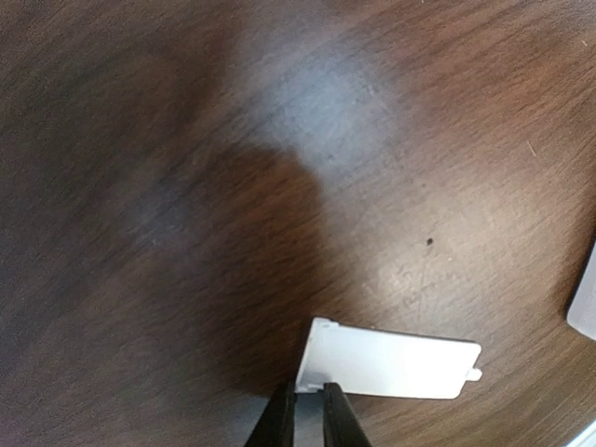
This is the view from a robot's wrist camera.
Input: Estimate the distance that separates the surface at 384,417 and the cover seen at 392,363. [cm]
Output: 3 centimetres.
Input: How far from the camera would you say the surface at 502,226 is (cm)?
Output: 9 centimetres.
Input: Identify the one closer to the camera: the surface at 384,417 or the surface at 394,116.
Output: The surface at 394,116.
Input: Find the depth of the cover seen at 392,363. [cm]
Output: 9 centimetres.
